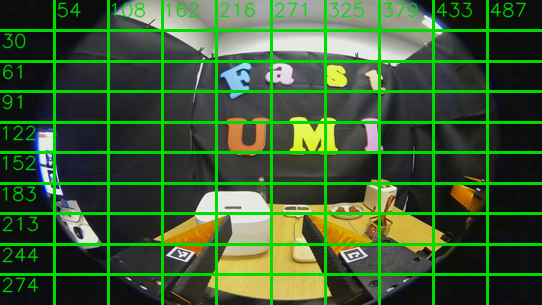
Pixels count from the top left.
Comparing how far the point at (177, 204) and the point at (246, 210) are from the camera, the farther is the point at (177, 204).
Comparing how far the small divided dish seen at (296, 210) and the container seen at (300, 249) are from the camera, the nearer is the container.
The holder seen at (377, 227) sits 14.6 inches from the camera.
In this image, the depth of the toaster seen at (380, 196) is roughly 24.1 inches.
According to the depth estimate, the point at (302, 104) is 40.6 inches from the camera.
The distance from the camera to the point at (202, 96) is 42.0 inches.
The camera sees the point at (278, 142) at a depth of 41.0 inches.
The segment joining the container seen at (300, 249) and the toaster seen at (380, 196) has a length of 20.8 inches.
